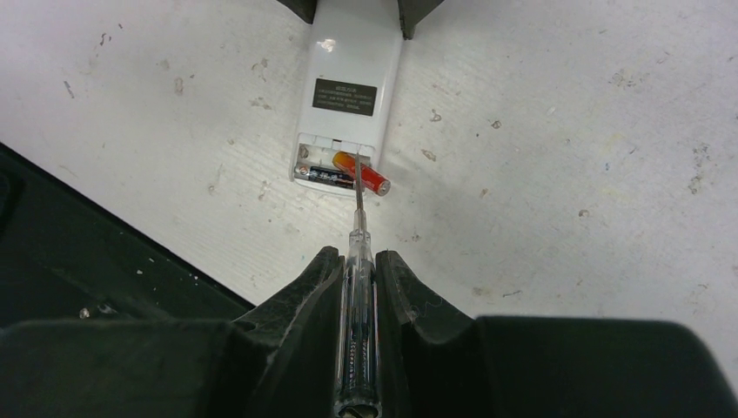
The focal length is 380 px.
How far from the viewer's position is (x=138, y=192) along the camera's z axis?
0.272 m

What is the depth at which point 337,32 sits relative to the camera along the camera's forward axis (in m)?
0.219

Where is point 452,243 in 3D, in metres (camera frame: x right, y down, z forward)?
(0.056, 0.023, 0.249)

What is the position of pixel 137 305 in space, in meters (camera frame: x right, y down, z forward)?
(-0.175, 0.074, 0.286)

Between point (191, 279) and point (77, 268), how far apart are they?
0.094 m

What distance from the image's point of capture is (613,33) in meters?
0.216

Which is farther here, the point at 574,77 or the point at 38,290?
the point at 38,290

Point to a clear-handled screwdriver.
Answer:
[356,331]

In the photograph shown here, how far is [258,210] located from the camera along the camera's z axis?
262mm

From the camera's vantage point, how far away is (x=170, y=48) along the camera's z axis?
0.251m

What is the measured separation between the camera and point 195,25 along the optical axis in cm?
24.7

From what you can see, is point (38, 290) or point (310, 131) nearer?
point (310, 131)

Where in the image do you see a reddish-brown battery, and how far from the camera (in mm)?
(366, 174), 220 mm

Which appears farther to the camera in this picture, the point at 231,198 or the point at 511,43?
the point at 231,198

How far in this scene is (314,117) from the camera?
0.228 meters

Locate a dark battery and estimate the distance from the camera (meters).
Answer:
(325, 177), 0.235 meters

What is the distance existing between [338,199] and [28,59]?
244 millimetres

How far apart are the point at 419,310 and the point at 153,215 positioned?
0.254 m

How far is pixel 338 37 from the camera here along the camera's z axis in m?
0.219

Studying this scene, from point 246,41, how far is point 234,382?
252 mm
